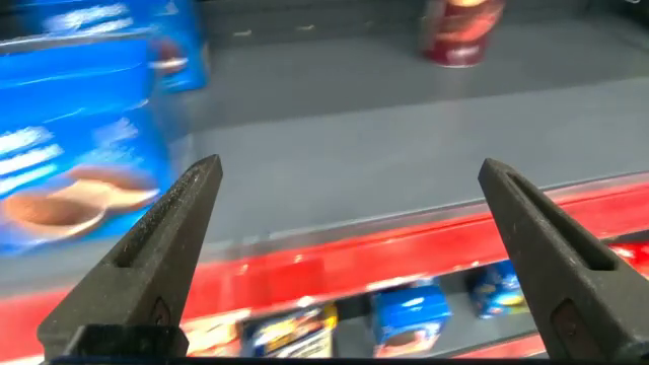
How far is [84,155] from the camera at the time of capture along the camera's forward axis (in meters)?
0.167

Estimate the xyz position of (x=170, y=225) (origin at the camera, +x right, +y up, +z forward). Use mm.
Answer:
(-40, -10, 87)

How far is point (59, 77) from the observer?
0.169 meters

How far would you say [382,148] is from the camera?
266 millimetres

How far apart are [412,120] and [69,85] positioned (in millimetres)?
243

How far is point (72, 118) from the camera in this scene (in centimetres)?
15.2

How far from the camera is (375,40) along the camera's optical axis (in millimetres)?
397

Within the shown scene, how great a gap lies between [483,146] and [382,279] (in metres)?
0.141

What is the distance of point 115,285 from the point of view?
2.74 inches

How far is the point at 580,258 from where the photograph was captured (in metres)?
0.080

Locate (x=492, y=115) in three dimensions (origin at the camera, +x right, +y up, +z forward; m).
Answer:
(0.152, 0.066, 0.297)

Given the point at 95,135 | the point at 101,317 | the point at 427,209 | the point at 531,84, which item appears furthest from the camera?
the point at 531,84

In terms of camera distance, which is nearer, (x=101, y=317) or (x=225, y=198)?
(x=101, y=317)

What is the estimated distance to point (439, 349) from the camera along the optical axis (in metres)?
0.552

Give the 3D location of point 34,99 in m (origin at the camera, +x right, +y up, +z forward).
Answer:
(-0.139, 0.042, 0.157)

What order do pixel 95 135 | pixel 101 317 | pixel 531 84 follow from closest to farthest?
pixel 101 317
pixel 95 135
pixel 531 84

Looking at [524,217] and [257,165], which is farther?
[257,165]

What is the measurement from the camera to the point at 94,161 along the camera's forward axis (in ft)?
0.560

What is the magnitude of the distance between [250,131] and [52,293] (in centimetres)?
17.0

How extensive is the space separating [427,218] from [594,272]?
0.149 meters

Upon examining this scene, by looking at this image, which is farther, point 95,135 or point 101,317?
point 95,135

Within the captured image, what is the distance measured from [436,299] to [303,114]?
34.1 cm

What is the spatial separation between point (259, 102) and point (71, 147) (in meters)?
0.169
